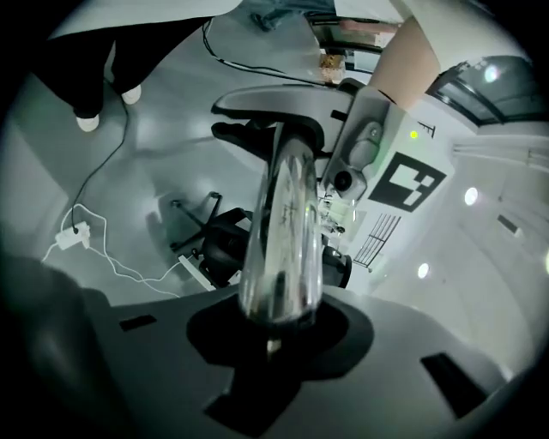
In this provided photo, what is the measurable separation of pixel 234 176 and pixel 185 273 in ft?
3.888

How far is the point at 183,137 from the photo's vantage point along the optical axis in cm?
70.7

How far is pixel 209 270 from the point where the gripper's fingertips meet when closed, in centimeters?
82.5

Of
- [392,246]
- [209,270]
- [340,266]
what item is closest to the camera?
[340,266]

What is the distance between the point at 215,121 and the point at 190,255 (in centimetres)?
126.7

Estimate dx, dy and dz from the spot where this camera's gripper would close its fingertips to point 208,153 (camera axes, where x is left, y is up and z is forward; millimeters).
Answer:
(597, 595, 842)

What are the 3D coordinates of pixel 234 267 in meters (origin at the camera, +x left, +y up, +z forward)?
(0.240, -0.268, 0.647)

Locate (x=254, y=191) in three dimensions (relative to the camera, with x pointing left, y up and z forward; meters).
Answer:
(0.353, 0.370, 1.774)

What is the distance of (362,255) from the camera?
532.1cm

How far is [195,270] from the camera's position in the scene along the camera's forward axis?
946 mm

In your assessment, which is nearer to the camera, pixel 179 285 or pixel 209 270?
pixel 209 270

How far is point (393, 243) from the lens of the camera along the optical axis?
176.31 inches

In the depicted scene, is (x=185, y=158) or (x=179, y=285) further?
(x=179, y=285)

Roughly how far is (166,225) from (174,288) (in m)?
0.728

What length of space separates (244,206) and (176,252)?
1000mm

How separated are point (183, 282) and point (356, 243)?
19.693 feet

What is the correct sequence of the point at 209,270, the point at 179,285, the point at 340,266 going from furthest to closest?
1. the point at 179,285
2. the point at 209,270
3. the point at 340,266

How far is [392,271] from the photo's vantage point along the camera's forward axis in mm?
4920

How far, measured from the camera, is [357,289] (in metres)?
4.177

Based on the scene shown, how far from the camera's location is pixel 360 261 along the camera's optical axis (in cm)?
548.6

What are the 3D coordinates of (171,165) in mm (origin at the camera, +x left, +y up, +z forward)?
(765, 374, 719)

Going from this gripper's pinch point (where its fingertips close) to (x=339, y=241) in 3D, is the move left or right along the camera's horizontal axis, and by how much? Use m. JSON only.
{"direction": "right", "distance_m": 2.712}

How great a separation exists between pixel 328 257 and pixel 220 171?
116.4 centimetres

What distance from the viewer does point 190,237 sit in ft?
3.544

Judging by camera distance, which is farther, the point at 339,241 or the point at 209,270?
the point at 339,241

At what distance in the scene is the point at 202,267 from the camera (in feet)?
2.445

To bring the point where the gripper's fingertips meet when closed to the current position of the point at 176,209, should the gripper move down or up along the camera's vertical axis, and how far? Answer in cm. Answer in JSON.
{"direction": "up", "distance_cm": 12.0}
